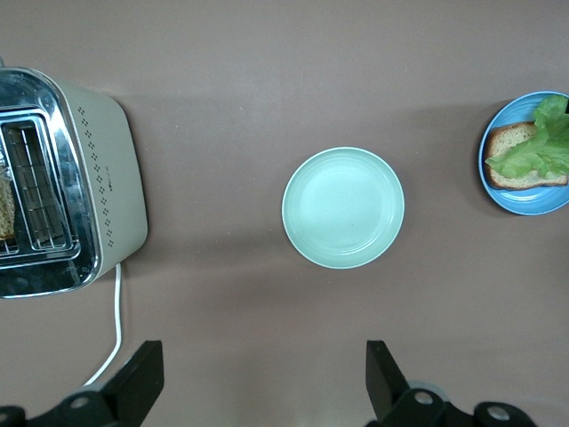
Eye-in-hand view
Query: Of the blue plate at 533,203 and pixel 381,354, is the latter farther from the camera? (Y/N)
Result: N
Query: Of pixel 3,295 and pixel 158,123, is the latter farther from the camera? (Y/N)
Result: Y
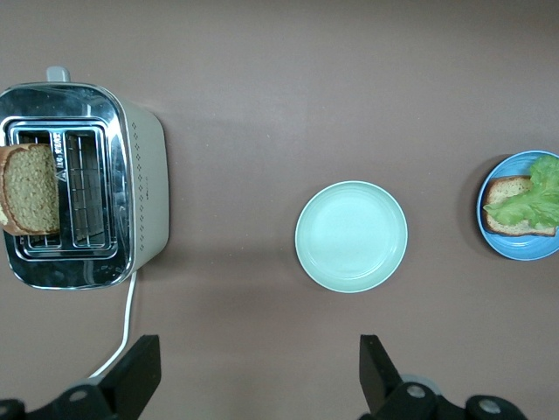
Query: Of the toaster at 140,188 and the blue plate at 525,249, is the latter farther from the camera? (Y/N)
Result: Y
